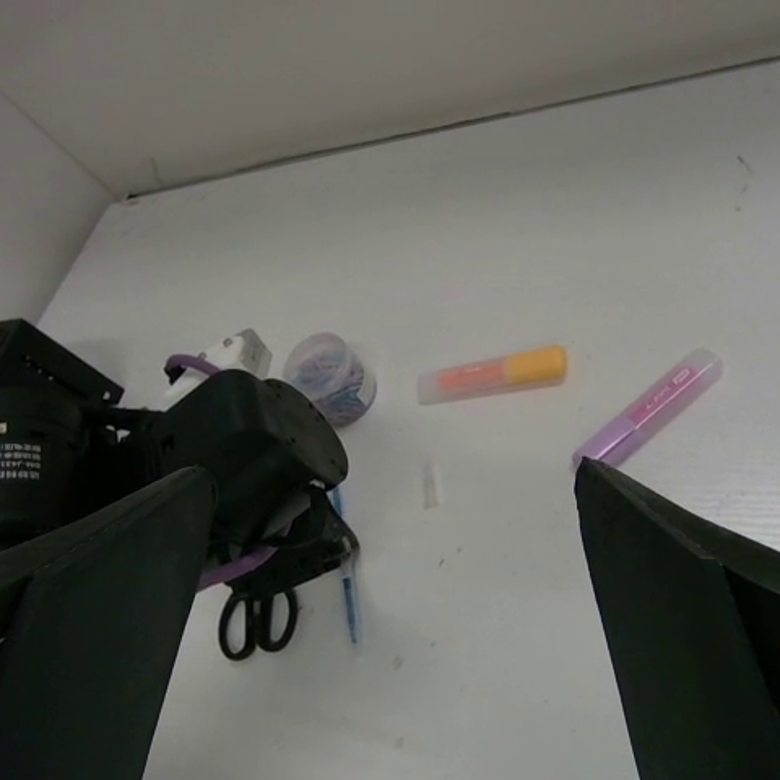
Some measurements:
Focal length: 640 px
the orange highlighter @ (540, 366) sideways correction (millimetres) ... 97 right
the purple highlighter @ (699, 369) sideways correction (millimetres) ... 193 right
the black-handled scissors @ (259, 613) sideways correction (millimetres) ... 109 left
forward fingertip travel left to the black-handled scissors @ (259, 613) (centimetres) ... 9.8
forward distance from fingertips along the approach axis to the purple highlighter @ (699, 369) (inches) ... 7.9
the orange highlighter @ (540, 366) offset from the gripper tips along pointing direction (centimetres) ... 23.4
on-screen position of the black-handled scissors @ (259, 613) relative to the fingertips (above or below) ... below
